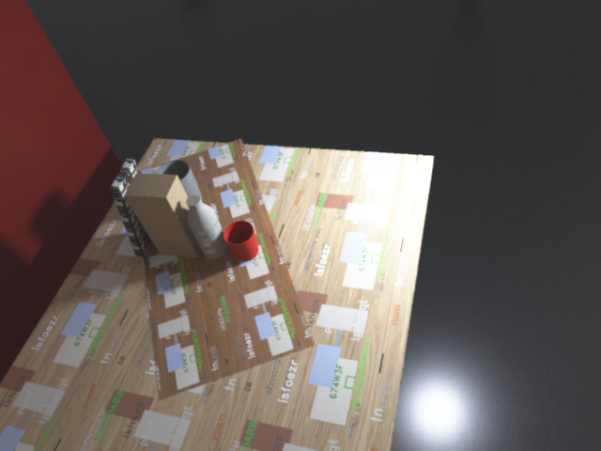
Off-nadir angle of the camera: 40 degrees
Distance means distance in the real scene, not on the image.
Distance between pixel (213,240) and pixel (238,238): 6.7 cm
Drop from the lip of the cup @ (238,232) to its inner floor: 6.7 cm
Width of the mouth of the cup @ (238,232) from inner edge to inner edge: 6.4 cm
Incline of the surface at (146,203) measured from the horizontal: 90 degrees
